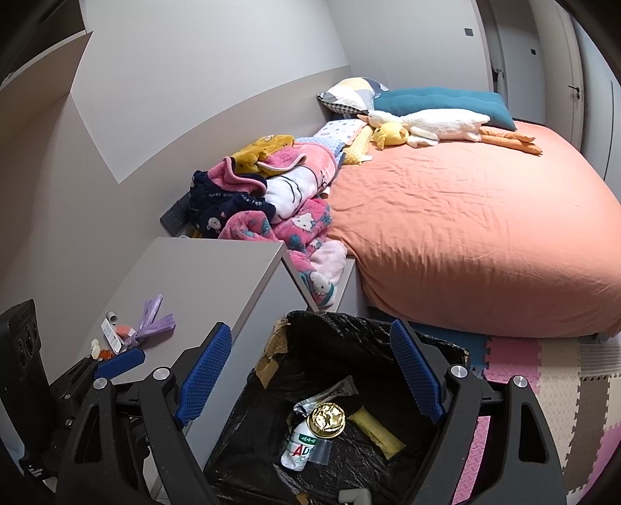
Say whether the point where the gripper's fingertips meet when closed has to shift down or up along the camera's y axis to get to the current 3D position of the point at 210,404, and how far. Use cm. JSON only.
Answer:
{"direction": "down", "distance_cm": 16.7}

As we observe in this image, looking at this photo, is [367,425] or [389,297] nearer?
[367,425]

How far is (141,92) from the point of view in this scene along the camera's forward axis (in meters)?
0.46

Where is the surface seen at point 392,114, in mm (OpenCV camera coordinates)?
(547, -986, 1313)

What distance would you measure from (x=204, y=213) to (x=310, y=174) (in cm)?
41.0

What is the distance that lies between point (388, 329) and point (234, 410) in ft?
0.91

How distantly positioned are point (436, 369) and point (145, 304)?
1.746 feet

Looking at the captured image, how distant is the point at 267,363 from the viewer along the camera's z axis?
0.39m

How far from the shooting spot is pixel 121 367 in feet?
0.50

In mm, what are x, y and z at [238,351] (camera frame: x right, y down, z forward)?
(-107, 134, 327)

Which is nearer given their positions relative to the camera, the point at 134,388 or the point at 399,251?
the point at 134,388

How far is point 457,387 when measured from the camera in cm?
6.3

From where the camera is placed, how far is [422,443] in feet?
1.06

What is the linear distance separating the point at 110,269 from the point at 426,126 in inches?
61.93

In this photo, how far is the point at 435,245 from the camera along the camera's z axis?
66.7 cm

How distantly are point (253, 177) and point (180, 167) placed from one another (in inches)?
11.77

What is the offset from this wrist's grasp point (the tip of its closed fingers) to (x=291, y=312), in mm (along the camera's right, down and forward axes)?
(-35, 53, 287)

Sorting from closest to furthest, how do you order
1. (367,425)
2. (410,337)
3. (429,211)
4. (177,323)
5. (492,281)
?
1. (410,337)
2. (177,323)
3. (367,425)
4. (492,281)
5. (429,211)

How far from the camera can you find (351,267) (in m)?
0.75

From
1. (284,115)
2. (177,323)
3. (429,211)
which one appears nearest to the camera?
(177,323)

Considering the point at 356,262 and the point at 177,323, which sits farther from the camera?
the point at 356,262

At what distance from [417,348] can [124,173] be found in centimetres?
76.6

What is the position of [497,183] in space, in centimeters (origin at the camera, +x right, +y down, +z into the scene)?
(78.2, -32.7, 72.7)

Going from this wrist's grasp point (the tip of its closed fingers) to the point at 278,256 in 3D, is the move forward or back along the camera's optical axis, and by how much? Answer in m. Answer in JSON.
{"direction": "forward", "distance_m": 0.268}

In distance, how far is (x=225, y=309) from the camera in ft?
1.12

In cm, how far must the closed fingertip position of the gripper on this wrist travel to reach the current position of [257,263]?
27.9

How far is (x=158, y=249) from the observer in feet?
1.87
